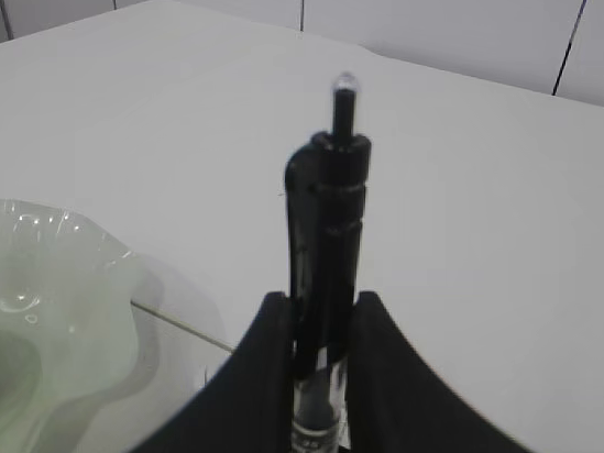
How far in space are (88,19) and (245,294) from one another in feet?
2.231

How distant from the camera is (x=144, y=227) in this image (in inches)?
17.68

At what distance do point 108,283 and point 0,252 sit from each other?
0.087 metres

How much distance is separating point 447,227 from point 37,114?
0.449m

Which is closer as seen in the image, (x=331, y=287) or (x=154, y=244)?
(x=331, y=287)

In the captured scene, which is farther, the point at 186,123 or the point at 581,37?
the point at 581,37

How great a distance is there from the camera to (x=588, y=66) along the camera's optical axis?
0.693 m

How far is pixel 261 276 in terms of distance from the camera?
1.342ft

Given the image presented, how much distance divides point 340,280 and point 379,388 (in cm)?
3.0

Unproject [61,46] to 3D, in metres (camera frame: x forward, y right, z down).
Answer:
(0.764, -0.337, -0.253)

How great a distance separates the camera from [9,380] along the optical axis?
327 millimetres

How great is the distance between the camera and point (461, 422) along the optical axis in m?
0.071

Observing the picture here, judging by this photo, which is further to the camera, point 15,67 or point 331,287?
point 15,67

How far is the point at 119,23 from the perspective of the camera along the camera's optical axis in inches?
33.91

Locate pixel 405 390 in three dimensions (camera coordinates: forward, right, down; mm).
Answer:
(80, 15, 24)

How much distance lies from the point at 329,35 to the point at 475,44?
0.774 ft

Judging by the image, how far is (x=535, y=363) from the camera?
1.166 feet

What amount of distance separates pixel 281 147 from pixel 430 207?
17.2 cm

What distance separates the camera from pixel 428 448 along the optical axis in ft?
0.215

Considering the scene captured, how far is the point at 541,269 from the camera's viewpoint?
1.408 ft

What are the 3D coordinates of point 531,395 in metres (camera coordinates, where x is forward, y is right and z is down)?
(0.335, 0.141, 0.103)

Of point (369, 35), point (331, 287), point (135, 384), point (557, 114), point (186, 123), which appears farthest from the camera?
point (369, 35)

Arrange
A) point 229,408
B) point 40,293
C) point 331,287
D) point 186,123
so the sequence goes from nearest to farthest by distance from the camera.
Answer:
1. point 229,408
2. point 331,287
3. point 40,293
4. point 186,123
